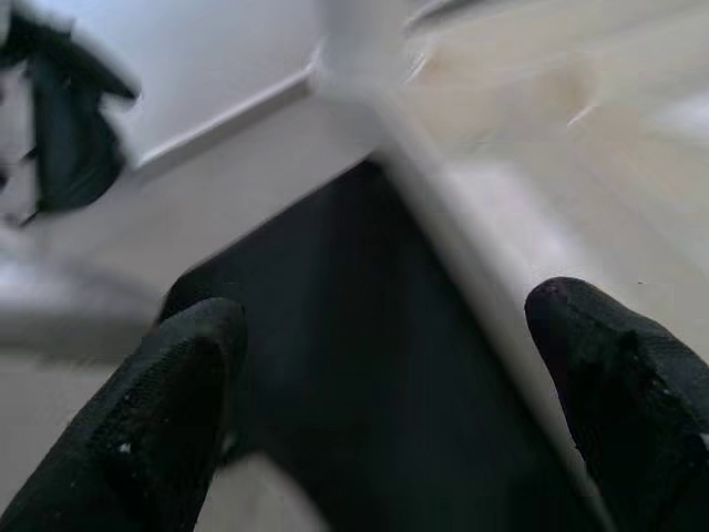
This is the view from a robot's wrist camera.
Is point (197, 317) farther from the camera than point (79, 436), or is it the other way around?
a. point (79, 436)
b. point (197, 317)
b.
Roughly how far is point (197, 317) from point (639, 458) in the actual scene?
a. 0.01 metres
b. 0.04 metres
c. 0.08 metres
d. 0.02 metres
c.
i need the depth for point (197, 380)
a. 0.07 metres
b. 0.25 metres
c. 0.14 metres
a.
